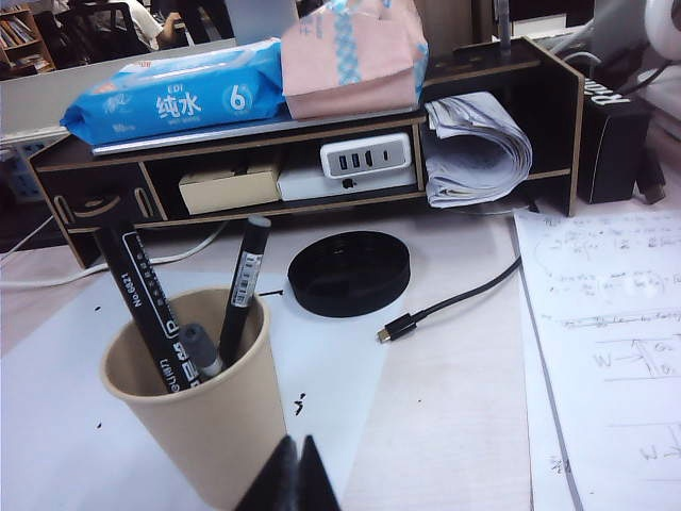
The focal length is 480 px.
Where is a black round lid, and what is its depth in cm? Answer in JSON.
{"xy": [348, 274], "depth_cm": 40.1}
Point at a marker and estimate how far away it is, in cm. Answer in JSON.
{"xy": [256, 233], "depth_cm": 22.2}
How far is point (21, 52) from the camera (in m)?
2.645
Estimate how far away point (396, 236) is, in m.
0.448
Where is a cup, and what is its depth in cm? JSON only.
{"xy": [218, 428], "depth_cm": 20.7}
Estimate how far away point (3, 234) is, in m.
0.599
